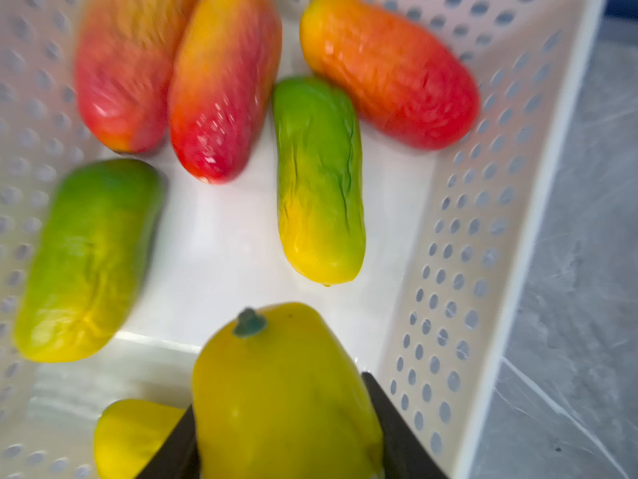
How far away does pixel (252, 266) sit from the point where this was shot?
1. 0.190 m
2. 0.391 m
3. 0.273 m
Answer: 1. 0.190 m
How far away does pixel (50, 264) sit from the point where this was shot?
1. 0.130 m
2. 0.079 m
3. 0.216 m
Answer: 1. 0.130 m
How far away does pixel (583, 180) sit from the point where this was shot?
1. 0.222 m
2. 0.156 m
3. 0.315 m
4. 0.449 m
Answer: 1. 0.222 m
